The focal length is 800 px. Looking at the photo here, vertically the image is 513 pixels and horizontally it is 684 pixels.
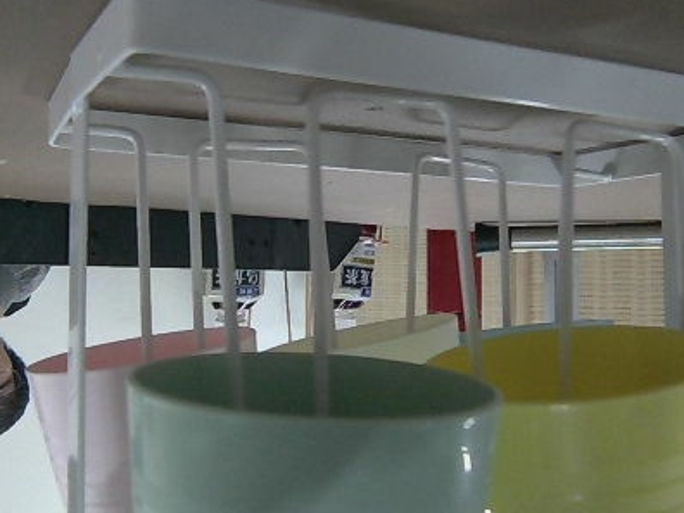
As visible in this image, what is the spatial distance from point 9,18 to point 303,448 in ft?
0.387

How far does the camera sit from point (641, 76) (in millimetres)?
210

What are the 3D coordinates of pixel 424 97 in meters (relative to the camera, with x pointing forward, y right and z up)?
(0.221, 0.023, 0.044)

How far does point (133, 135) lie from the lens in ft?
0.828

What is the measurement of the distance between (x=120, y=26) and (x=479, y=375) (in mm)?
124

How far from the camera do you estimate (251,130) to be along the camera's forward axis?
29.8 cm

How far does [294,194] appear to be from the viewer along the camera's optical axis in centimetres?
52.6

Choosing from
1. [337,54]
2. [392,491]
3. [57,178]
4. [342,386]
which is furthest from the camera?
[57,178]

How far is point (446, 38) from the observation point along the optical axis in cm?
18.2

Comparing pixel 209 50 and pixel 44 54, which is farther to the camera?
pixel 44 54

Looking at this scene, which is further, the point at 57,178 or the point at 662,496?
the point at 57,178

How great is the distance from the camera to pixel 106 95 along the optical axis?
0.823 ft

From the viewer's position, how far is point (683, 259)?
0.277 metres

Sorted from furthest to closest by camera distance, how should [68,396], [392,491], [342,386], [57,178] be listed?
1. [57,178]
2. [68,396]
3. [342,386]
4. [392,491]

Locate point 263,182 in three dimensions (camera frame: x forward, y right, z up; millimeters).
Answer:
(466, -46, 43)

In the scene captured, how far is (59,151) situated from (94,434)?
0.544 ft

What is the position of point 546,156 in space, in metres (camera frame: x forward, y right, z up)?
(0.358, 0.091, 0.045)

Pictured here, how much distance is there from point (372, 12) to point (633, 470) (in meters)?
0.116

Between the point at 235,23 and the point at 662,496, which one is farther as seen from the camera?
the point at 662,496

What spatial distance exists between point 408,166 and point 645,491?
0.563 ft

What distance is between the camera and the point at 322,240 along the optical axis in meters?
0.202

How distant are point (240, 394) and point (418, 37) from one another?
0.091m

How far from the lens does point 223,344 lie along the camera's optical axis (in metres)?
0.274
